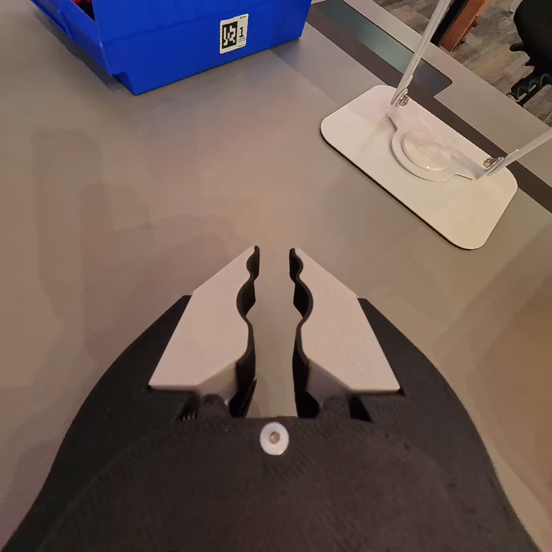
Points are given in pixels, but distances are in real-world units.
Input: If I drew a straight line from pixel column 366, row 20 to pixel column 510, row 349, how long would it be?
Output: Approximately 54.0 cm.
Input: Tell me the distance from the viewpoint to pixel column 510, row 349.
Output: Approximately 22.1 cm.
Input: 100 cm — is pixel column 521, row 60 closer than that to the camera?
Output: Nope.
